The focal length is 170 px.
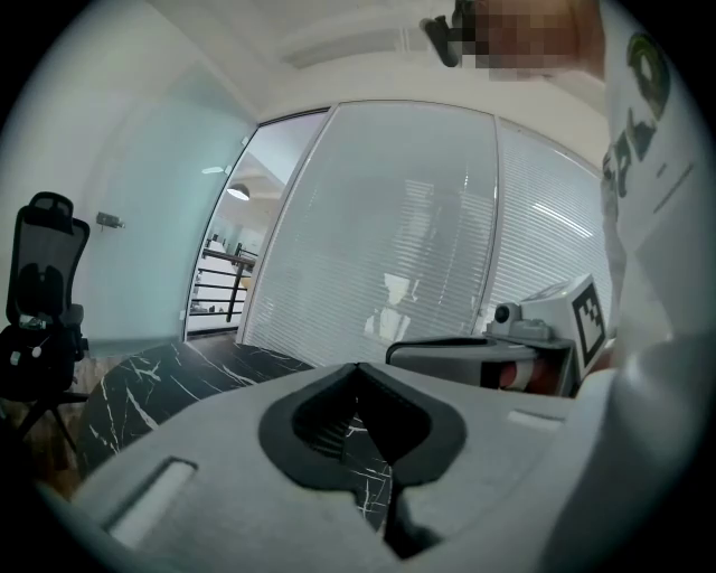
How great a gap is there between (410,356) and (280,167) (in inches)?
96.18

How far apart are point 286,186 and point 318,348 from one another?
3.130 feet

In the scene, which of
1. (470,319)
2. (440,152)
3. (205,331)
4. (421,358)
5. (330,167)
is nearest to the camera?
(421,358)

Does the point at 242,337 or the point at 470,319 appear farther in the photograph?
the point at 242,337

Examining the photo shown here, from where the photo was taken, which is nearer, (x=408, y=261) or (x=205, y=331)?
(x=408, y=261)

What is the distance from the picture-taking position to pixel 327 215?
82.2 centimetres

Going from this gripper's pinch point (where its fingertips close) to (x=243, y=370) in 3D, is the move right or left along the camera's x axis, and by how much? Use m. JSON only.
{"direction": "left", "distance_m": 0.403}

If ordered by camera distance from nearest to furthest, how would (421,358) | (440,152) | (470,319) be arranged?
(421,358)
(470,319)
(440,152)

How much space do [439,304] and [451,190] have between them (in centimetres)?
53.7

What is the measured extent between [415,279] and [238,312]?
2.321 meters

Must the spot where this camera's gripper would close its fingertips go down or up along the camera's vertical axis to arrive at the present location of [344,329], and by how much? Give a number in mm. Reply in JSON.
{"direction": "down", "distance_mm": 148}

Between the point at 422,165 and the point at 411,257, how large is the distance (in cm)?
50.6

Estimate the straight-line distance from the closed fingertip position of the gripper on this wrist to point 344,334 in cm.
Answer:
64.6

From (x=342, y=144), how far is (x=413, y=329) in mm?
1113

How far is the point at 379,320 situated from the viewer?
698 mm

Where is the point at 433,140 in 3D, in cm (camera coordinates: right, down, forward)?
(41.6, -79.9, 72.3)

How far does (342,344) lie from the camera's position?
2.380 ft

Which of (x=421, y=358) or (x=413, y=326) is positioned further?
(x=413, y=326)

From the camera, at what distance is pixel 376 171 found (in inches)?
30.86

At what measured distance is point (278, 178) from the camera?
71.88 inches

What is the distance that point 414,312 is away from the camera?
2.190ft

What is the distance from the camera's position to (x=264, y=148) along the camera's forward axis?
1.459 meters

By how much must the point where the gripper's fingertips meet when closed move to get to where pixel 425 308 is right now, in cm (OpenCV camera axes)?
(26.6, 4.5, 54.8)

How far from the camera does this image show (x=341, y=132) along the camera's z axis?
2.904ft

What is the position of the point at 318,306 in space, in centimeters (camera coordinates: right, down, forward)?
(-18.8, 10.3, 77.6)

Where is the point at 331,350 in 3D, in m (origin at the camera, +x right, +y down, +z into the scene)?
(-0.122, 0.304, 0.734)

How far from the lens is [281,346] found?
80.4cm
